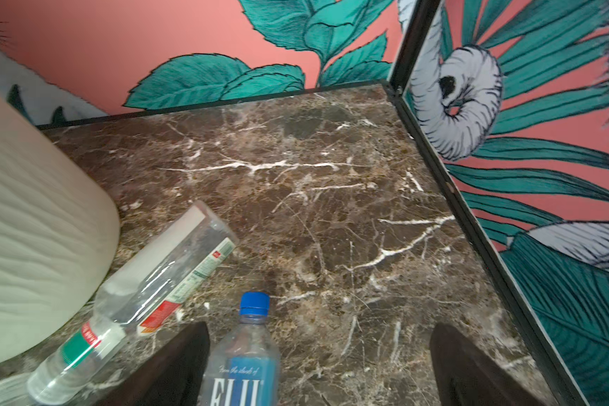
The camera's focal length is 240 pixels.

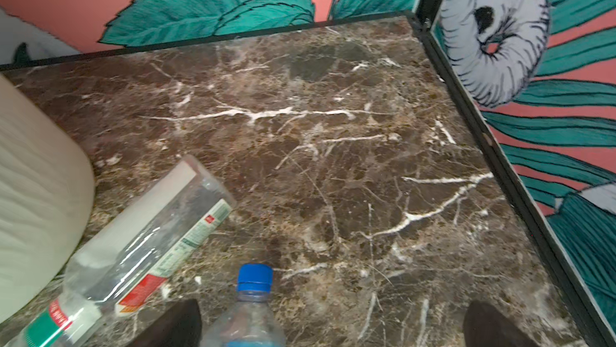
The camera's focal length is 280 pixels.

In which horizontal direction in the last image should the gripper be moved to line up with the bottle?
Left.
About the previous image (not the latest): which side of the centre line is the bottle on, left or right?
Left.
